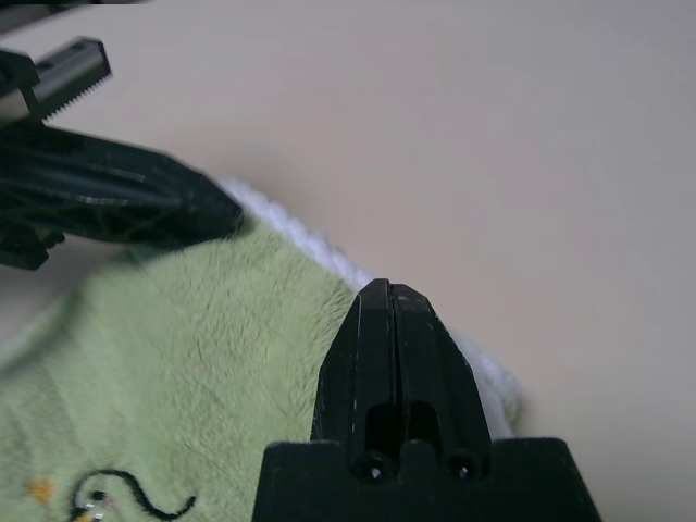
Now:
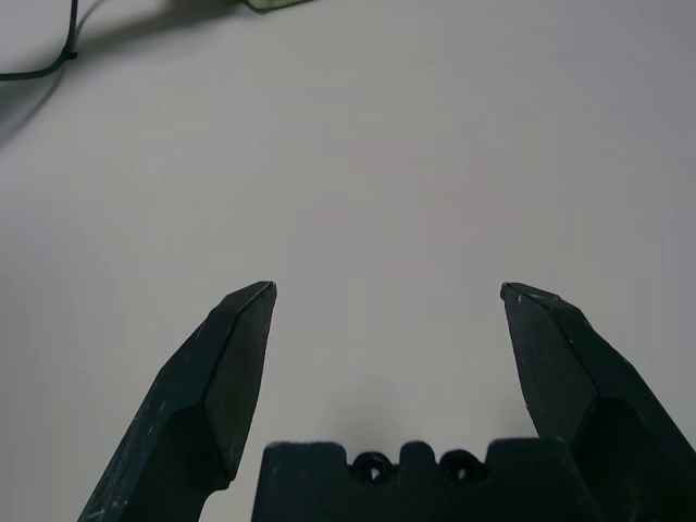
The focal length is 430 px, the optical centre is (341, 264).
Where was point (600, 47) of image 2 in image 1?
[510, 66]
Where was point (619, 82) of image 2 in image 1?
[553, 103]
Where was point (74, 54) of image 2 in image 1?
out of view
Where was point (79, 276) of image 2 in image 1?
out of view
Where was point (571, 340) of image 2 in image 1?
on the gripper
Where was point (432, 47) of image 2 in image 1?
[306, 126]
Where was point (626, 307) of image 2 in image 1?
out of view
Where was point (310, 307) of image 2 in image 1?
out of view
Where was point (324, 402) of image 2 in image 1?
out of view
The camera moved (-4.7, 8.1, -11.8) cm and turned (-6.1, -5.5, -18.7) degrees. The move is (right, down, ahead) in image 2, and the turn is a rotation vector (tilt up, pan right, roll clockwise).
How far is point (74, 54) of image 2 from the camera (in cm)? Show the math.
In image 1: out of view, so can't triangulate
Depth: about 39.4 cm
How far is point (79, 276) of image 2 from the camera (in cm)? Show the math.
In image 1: out of view, so can't triangulate
Depth: about 25.8 cm
